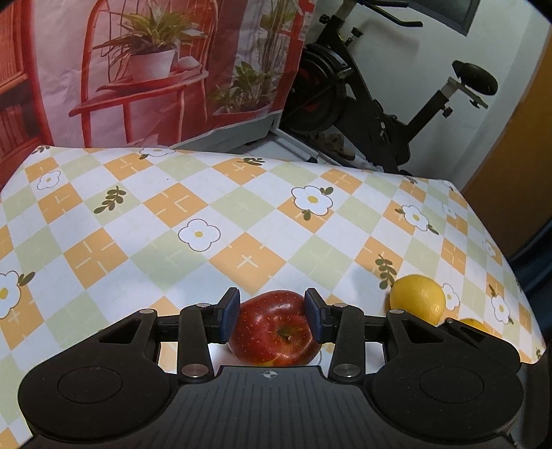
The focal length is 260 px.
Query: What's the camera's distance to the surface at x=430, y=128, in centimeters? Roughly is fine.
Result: approximately 107 centimeters
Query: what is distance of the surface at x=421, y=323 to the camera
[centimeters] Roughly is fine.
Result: approximately 8 centimeters
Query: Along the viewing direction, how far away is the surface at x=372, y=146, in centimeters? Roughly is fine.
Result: approximately 112 centimeters
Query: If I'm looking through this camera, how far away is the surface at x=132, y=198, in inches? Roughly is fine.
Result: approximately 11 inches
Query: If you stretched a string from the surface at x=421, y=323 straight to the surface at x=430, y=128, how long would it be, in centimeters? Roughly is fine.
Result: approximately 138 centimeters
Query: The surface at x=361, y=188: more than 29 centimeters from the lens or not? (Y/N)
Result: Y
